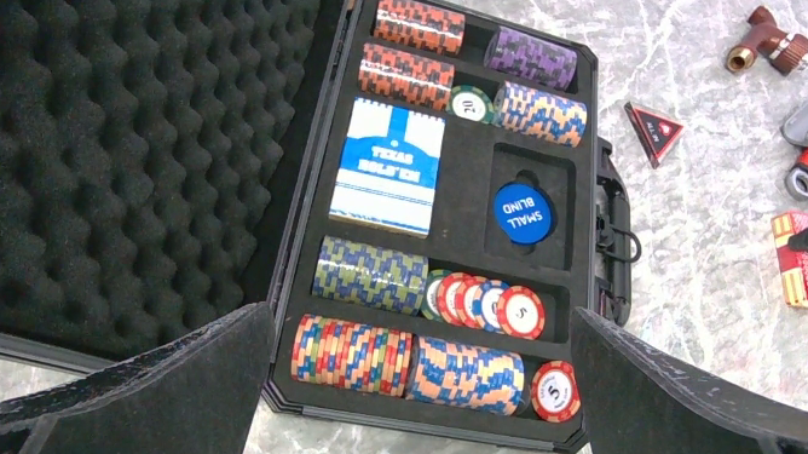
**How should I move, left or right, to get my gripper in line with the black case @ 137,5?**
left

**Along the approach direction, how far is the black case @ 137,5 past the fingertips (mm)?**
163 mm

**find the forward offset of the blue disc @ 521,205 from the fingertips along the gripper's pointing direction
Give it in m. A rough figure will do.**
0.20 m

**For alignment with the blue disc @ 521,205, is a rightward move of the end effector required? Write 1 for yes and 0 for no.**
1

